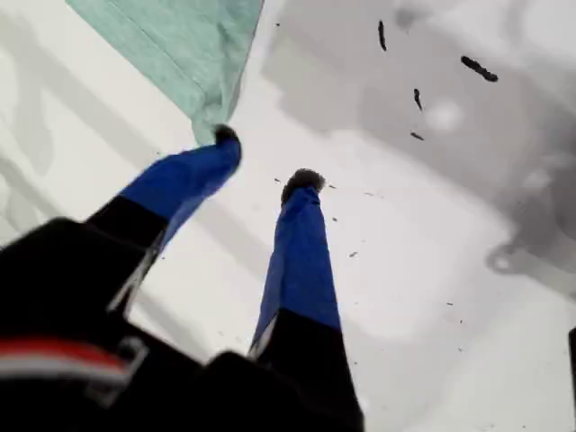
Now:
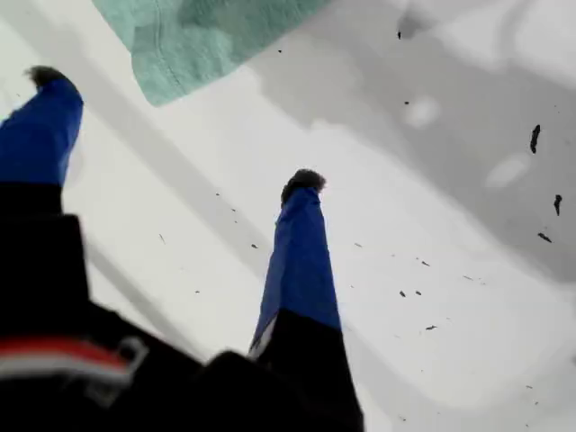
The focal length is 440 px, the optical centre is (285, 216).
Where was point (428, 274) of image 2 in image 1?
[338, 191]
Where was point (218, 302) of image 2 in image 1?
[179, 267]
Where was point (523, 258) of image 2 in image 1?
[408, 152]
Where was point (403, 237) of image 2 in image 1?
[308, 154]
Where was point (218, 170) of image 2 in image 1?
[149, 120]
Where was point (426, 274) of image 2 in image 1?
[335, 191]
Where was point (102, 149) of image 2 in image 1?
[57, 121]
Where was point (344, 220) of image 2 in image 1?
[257, 149]
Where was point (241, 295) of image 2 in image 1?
[196, 254]
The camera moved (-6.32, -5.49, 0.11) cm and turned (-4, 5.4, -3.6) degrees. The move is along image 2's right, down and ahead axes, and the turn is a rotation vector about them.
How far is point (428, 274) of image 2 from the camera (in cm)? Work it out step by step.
Match in image 1: (338, 191)
Lens distortion: small
With the camera's turn undone = (338, 191) rotated by (4, -5.4, 3.6) degrees = (299, 162)
Shift in x = 299 - 428 = -129 px
Pixels from centre = 299 - 285 = 14 px
Depth = (focal length × move right - pixels from centre × move ahead) / shift = (440 × (-6.32) - 14 × 0.11) / (-129) = (-2780.8 - 1.54) / (-129) = -2782.34 / (-129) = 21.6 cm
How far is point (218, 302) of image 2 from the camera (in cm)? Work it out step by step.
Match in image 1: (179, 267)
Lens distortion: small
With the camera's turn undone = (179, 267) rotated by (4, -5.4, 3.6) degrees = (133, 229)
Shift in x = 133 - 218 = -85 px
Pixels from centre = 133 - 285 = -152 px
Depth = (focal length × move right - pixels from centre × move ahead) / shift = (440 × (-6.32) - (-152) × 0.11) / (-85) = (-2780.8 - (-16.72)) / (-85) = -2764.08 / (-85) = 32.5 cm
